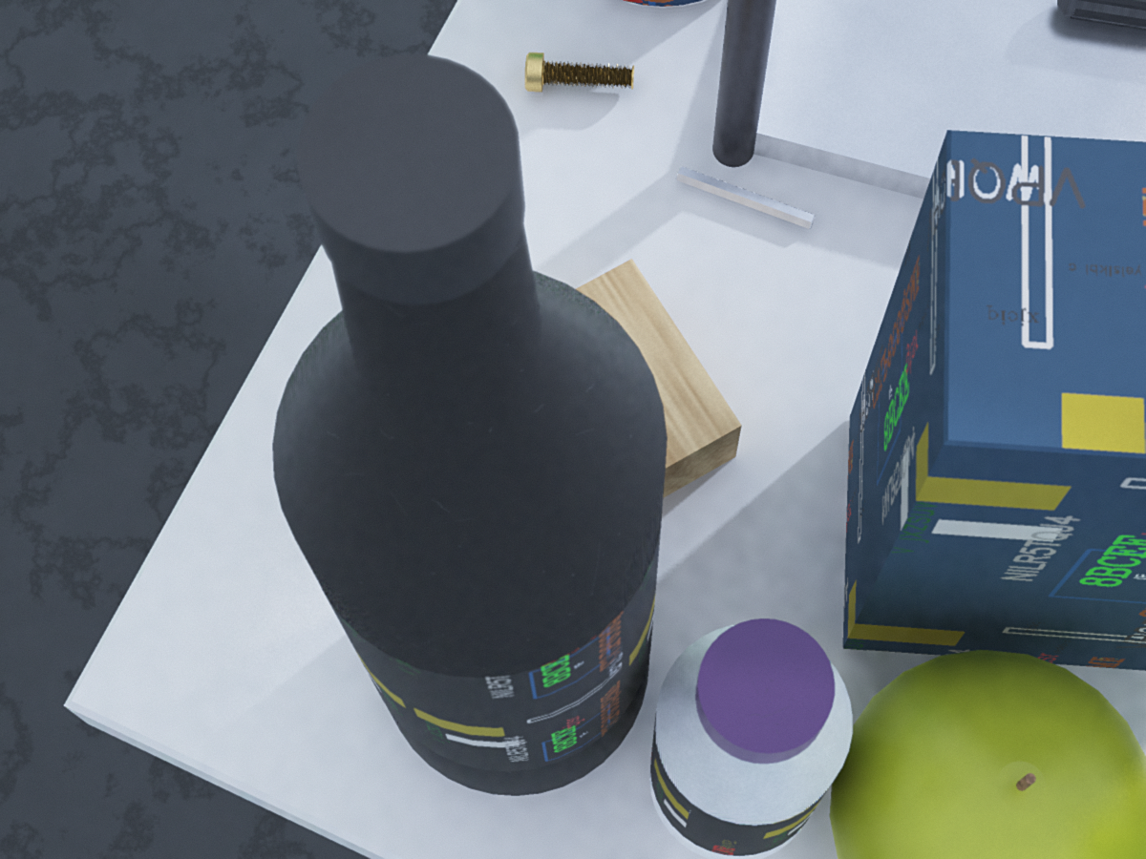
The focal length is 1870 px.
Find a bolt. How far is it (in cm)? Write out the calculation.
Location: (573, 73)
Endpoints: (525, 71), (633, 80)
Span in pixels = √((633 - 525)² + (80 - 71)²) = 108 px
Physical span ≈ 3.4 cm
Distance = focal length · physical span / span in pixels = 1870 · 3.4 / 108 = 58.9 cm
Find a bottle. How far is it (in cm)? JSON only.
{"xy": [468, 442], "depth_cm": 30.8}
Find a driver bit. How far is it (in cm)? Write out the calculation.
Location: (745, 197)
Endpoints: (678, 172), (813, 222)
Span in pixels = √((813 - 678)² + (222 - 172)²) = 144 px
Physical span ≈ 4.5 cm
Distance = focal length · physical span / span in pixels = 1870 · 4.5 / 144 = 58.4 cm
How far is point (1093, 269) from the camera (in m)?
0.382
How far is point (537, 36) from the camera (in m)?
0.604
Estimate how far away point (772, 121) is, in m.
0.576
